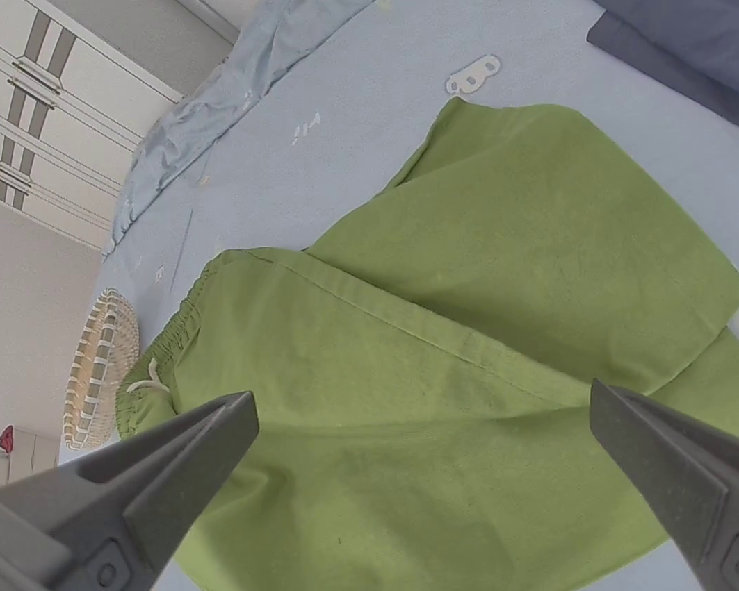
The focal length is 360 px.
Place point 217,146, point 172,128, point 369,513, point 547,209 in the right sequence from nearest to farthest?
1. point 547,209
2. point 369,513
3. point 217,146
4. point 172,128

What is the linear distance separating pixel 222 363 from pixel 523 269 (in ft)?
0.729

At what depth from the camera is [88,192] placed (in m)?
1.599

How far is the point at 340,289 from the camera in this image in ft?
0.714

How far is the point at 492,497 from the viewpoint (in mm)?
156

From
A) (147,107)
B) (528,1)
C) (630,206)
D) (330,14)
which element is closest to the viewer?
(630,206)

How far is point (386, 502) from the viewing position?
0.623 feet

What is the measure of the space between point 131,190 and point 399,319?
3.494 ft

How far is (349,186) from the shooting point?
0.313 meters

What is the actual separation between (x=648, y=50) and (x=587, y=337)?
190 millimetres

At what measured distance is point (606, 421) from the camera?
0.080m

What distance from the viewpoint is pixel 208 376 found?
277 mm

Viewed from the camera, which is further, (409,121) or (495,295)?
(409,121)

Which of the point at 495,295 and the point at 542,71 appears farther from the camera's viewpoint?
the point at 542,71

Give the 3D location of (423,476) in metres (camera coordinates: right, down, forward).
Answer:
(0.026, 0.096, 0.184)

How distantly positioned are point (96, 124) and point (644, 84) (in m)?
1.800

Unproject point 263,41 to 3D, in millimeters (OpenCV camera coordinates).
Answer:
(-211, -457, 553)

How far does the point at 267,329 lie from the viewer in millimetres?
245

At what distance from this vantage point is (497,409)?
15.2 centimetres

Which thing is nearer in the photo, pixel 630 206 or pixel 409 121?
pixel 630 206

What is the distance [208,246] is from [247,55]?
405 mm

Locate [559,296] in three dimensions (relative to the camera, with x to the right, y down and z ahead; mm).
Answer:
(81, 3, 144)

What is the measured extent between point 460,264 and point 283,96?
0.477m
